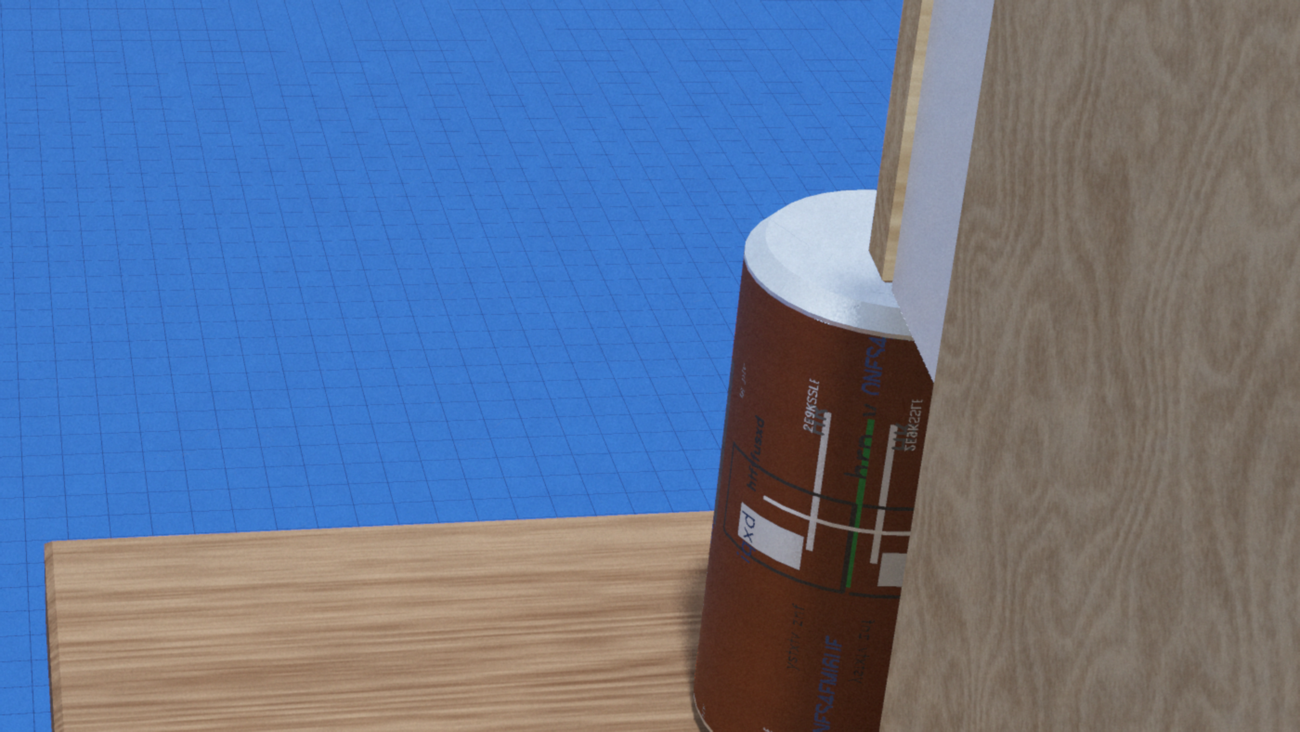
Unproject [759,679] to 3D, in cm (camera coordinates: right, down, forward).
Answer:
(2.4, 6.9, 58.6)

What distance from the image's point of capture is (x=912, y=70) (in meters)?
0.456

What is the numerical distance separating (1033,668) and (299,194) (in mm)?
2433

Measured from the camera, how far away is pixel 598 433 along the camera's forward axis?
234.7cm

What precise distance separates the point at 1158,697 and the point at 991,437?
71 millimetres

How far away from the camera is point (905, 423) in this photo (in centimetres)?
54.7

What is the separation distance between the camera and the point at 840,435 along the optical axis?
551mm

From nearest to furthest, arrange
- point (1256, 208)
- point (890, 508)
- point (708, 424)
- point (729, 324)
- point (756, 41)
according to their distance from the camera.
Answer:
1. point (1256, 208)
2. point (890, 508)
3. point (708, 424)
4. point (729, 324)
5. point (756, 41)

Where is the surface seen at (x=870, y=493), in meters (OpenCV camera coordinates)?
(0.046, 0.027, 0.555)

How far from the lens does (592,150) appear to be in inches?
113.76

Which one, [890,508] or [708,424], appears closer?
[890,508]

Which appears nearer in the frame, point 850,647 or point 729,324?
point 850,647

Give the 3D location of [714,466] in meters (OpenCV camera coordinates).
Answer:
(0.056, 0.088, 2.313)

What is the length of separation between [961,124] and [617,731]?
0.735 ft

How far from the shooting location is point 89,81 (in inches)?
115.61

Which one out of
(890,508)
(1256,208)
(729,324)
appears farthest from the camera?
(729,324)

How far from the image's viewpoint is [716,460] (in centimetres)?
232.3

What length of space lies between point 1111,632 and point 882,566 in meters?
0.257

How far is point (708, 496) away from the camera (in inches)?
89.28

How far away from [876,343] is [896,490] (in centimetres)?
3.5

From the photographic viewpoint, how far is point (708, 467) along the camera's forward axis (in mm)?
2311

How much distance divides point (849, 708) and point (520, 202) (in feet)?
7.203
